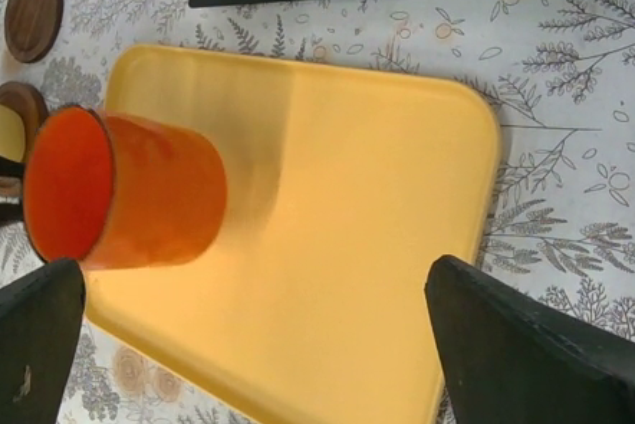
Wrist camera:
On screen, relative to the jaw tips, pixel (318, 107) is higher.
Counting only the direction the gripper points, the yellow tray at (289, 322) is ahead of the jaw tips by 4.1 inches.
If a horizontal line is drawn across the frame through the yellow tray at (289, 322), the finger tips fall above it.
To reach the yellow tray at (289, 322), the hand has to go right.
